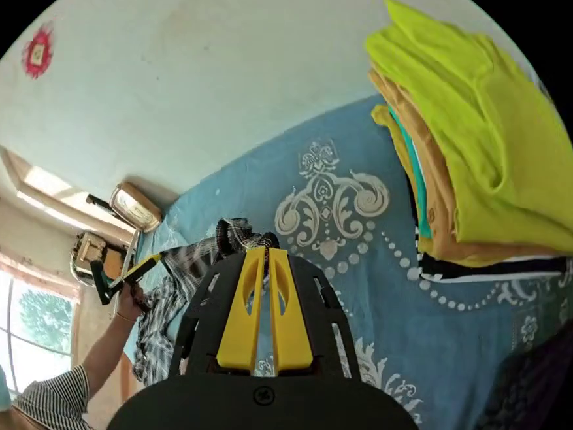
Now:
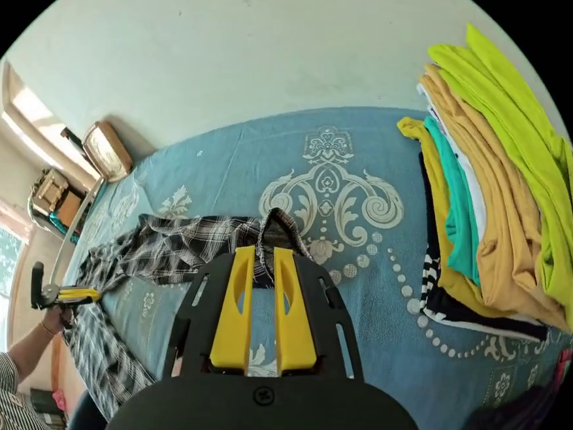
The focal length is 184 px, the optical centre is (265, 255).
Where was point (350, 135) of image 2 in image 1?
[333, 142]
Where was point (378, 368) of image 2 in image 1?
[393, 333]
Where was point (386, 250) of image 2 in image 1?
[380, 234]
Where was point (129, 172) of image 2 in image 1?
[161, 221]
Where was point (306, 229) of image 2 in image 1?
[314, 235]
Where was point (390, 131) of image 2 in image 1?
[365, 125]
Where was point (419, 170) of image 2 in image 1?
[395, 155]
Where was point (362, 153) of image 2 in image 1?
[346, 155]
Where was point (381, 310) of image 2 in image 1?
[385, 284]
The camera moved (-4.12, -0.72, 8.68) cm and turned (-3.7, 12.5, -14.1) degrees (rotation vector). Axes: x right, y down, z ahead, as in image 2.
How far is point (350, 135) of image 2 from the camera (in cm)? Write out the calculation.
In image 1: (333, 142)
Lens distortion: too large to triangulate
Depth ≈ 37.0 cm
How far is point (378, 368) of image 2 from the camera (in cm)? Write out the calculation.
In image 1: (393, 333)
Lens distortion: too large to triangulate
Depth ≈ 19.6 cm
